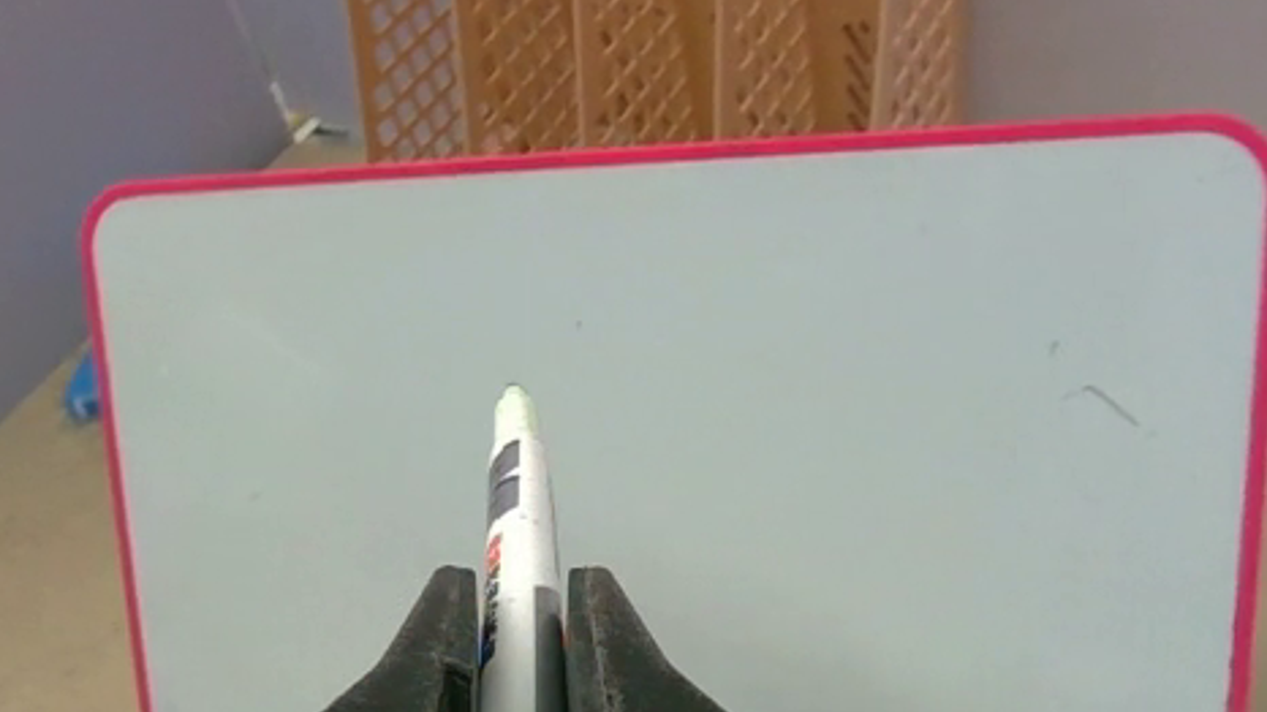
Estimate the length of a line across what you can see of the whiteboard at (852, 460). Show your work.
Real size ≈ 40.6 cm
Edges: (112, 460), (1260, 460)
Size in pixels = 1260 - 112 = 1148 px
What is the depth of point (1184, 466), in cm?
36.3
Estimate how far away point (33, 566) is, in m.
0.72
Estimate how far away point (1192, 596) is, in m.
0.37
